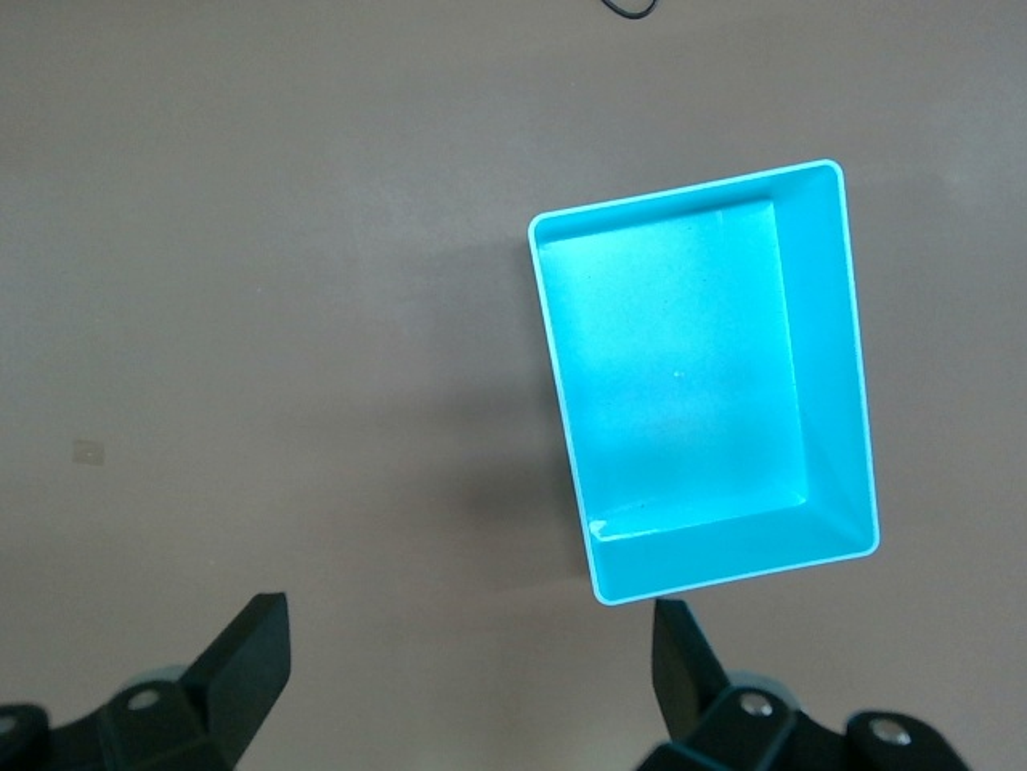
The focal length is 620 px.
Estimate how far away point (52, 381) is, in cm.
57.6
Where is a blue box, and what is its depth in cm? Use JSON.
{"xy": [700, 304], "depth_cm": 57.5}
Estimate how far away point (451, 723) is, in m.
0.637
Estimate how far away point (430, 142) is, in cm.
55.1
